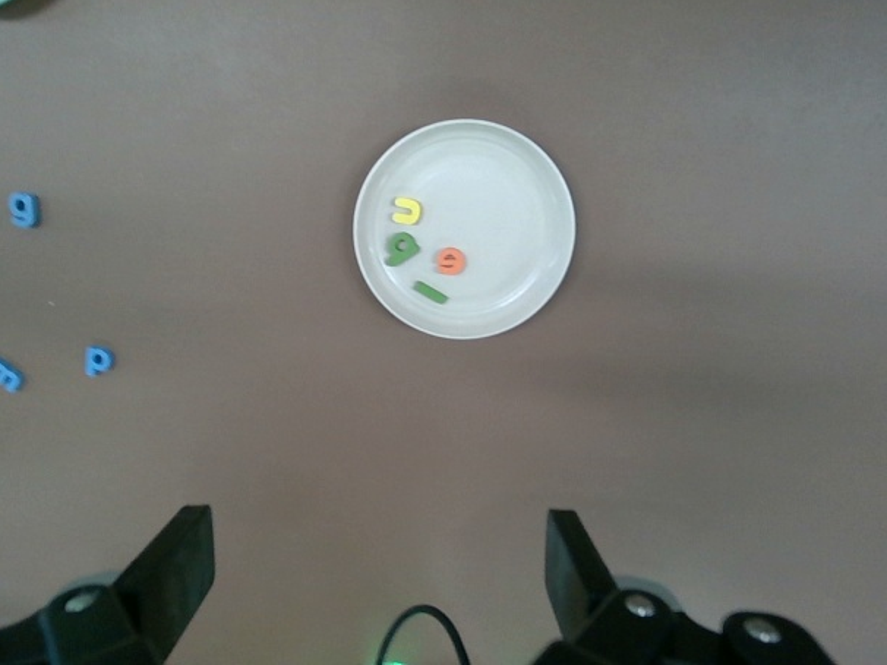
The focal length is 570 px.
how far forward must the claw go to be level with the beige plate @ [514, 198]
Answer in mm.
Around 370 millimetres forward.
Looking at the wrist feed, should the fingers be moved up or down to point at the beige plate @ [514, 198]?
Up.
Is the beige plate @ [514, 198] to the gripper's left or to its right?
For the beige plate @ [514, 198], it's right.
